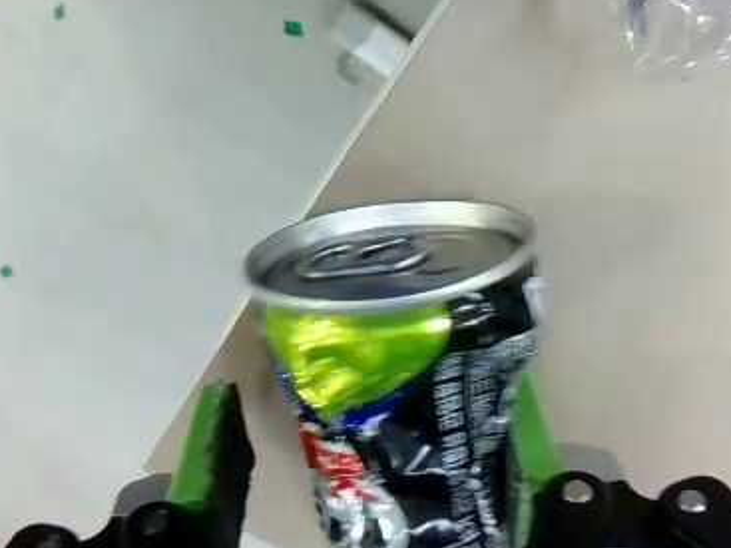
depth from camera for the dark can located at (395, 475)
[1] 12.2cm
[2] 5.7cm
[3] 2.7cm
1
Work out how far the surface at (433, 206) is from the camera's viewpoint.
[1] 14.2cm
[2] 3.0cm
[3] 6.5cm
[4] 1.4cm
1
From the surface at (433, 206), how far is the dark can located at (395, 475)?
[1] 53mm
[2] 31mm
1
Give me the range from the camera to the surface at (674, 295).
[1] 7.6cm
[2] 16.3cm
2
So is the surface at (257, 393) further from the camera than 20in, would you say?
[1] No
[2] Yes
1
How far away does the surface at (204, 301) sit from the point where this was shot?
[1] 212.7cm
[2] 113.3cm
2
